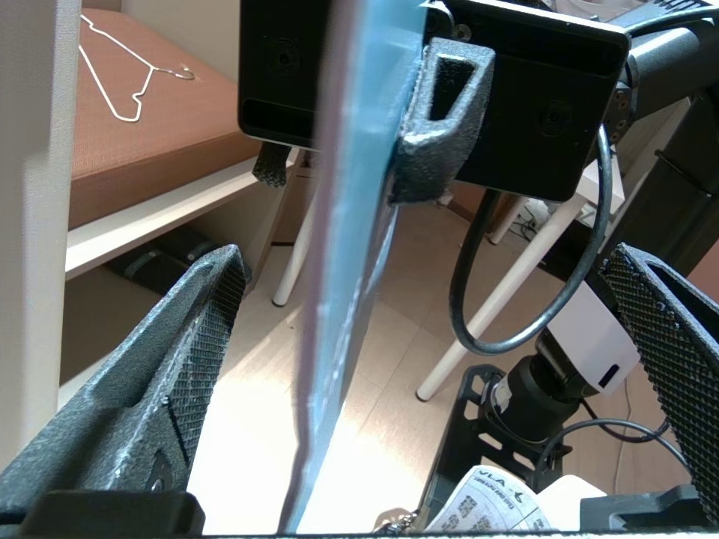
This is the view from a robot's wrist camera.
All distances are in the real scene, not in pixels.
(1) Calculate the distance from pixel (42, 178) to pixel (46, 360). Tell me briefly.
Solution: Straight-line distance, pixel (42, 178) to pixel (46, 360): 0.243 m.
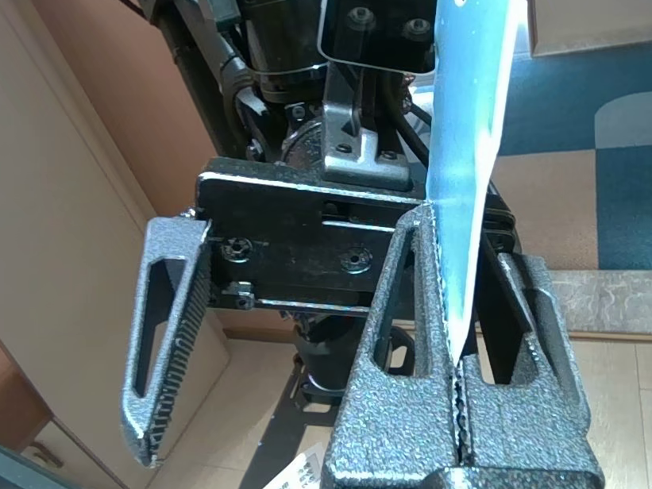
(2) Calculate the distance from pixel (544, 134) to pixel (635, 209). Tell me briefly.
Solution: Straight-line distance, pixel (544, 134) to pixel (635, 209): 0.620 m.
